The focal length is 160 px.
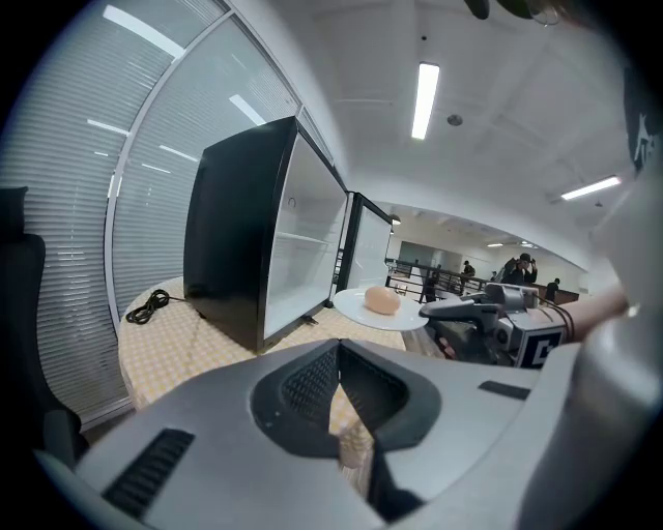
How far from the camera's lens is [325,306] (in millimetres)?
644

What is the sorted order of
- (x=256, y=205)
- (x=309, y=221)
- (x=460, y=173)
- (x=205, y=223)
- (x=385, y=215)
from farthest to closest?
(x=460, y=173) → (x=385, y=215) → (x=309, y=221) → (x=205, y=223) → (x=256, y=205)

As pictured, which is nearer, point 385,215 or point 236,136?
point 236,136

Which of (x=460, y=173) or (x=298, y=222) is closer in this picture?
(x=298, y=222)

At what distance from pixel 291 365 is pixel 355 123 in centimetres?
379.7

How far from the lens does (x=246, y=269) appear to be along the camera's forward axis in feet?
0.888

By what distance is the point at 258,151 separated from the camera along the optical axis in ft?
0.818

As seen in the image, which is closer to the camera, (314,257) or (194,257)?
(194,257)

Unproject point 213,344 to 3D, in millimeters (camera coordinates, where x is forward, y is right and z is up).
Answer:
(278, -266, -177)

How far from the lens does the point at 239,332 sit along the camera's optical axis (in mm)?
295

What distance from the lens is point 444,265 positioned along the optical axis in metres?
3.596

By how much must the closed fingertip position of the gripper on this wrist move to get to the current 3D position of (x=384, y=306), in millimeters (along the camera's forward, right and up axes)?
(95, 63, -4)

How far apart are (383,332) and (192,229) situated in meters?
0.671

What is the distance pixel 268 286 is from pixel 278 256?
347mm

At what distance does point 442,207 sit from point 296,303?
11.262ft

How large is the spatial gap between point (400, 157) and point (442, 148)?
966mm

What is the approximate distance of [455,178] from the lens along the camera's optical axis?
8.131ft

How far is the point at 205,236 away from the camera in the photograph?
1.031 feet

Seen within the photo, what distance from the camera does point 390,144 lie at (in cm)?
277.2

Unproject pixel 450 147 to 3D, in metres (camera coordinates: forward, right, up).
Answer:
(2.350, 2.435, 2.455)

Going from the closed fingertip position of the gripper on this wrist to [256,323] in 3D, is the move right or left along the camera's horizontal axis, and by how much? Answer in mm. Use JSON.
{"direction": "left", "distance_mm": 156}

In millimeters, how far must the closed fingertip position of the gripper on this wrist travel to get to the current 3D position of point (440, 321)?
158

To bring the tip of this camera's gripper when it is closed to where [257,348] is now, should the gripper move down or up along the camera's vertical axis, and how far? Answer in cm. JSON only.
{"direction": "down", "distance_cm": 12.0}

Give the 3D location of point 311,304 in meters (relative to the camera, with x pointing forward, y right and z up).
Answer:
(0.513, -0.073, -0.134)

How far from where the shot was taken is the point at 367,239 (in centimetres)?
70.1

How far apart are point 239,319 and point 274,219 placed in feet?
0.707

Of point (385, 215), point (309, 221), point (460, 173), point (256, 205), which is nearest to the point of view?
point (256, 205)
